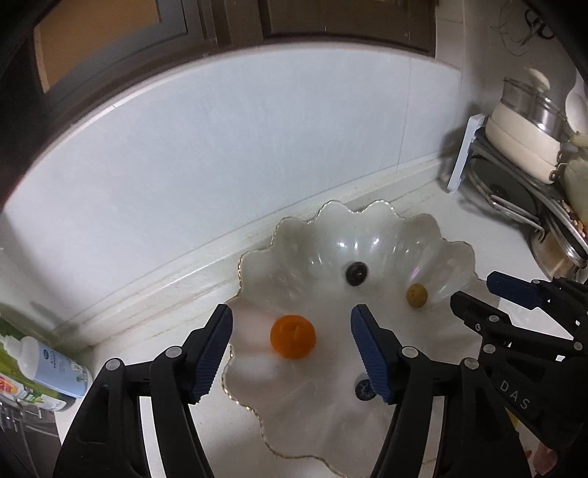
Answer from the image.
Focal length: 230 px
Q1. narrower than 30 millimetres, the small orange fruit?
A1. no

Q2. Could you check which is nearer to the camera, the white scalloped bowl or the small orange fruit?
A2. the small orange fruit

